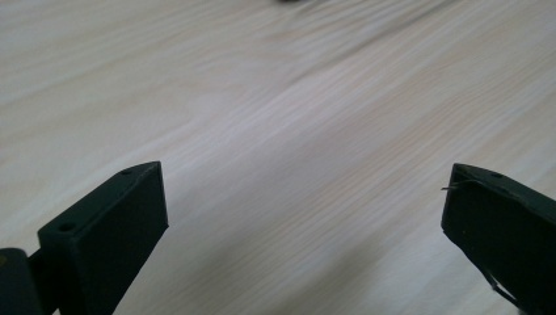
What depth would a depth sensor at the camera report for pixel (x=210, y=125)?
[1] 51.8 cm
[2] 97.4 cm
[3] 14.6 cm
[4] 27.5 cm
3

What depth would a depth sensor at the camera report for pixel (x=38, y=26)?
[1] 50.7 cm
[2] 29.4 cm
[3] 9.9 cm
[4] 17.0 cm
4

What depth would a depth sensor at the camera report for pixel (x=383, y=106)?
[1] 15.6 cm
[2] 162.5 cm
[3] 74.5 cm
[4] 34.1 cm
1

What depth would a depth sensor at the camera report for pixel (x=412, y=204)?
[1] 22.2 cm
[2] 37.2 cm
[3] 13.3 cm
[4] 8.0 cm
3

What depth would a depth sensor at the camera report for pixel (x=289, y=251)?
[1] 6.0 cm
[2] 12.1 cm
2

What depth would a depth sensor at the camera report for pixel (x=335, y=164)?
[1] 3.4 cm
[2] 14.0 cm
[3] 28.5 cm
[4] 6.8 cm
2

